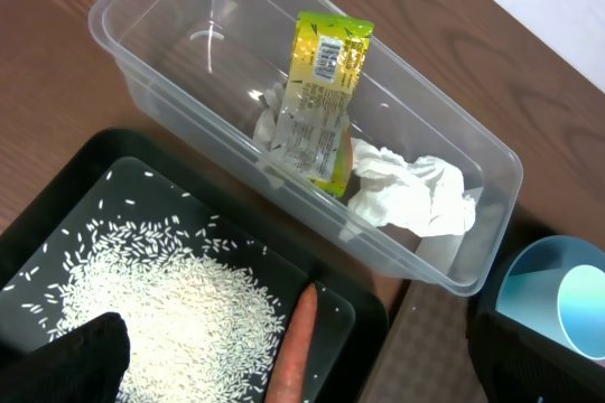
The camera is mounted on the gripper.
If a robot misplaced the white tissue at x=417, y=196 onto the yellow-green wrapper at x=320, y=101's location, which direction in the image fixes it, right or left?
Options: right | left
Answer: right
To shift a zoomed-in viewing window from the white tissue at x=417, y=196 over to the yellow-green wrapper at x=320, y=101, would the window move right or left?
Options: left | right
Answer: left
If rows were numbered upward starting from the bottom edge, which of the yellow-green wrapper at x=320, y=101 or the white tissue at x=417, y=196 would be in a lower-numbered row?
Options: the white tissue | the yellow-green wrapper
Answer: the white tissue
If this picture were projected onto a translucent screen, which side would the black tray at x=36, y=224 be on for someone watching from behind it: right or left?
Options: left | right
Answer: right
